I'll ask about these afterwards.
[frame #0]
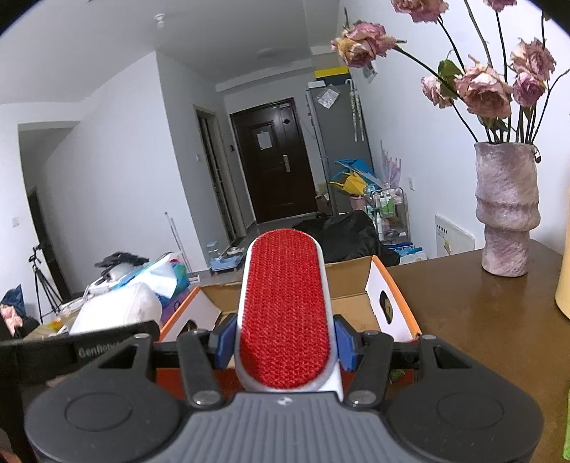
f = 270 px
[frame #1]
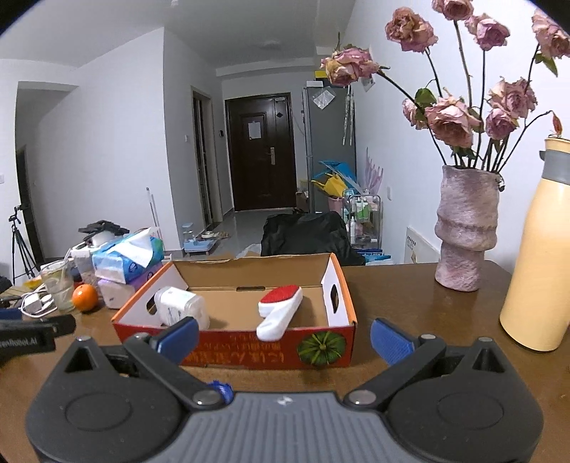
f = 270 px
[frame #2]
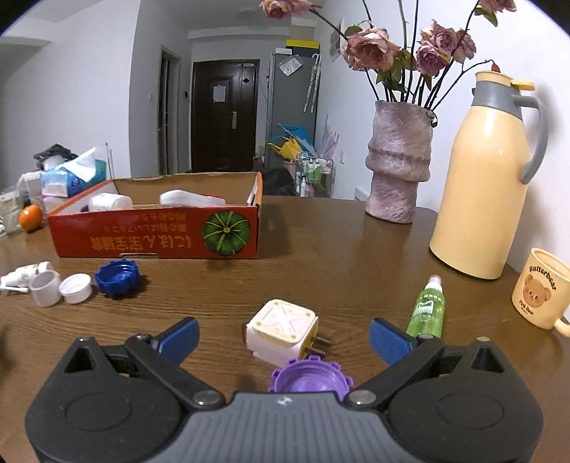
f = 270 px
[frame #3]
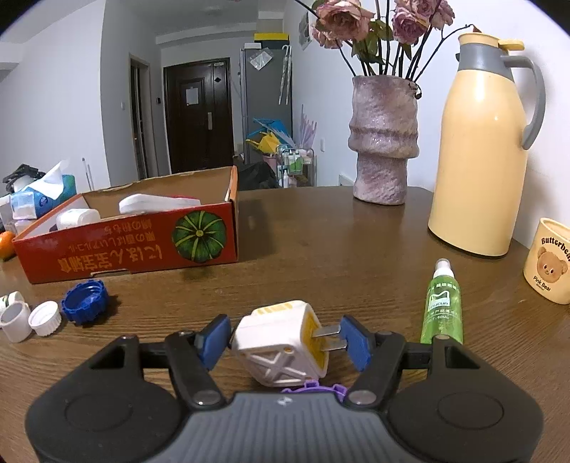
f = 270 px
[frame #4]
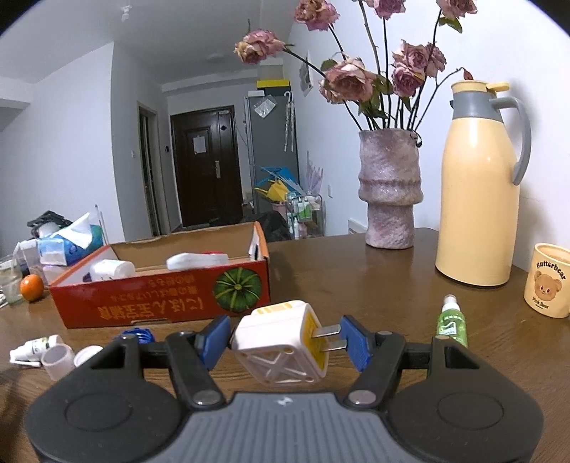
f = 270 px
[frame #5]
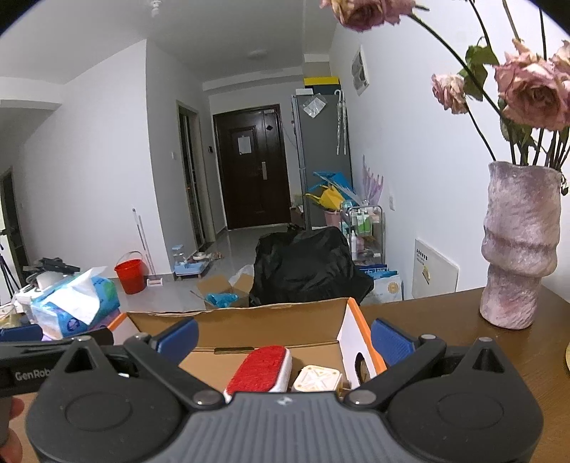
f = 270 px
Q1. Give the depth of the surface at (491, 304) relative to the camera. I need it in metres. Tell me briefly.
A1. The depth is 0.3 m.

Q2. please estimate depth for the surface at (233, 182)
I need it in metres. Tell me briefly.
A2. Depth: 4.4 m.

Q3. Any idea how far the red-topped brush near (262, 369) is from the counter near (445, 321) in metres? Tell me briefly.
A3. approx 0.3 m

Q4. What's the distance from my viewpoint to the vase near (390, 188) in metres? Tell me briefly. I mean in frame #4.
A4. Around 0.5 m.

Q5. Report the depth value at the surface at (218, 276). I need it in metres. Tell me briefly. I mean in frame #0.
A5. About 2.8 m from the camera.

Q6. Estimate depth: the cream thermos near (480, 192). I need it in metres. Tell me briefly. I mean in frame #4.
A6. It's about 0.3 m away.

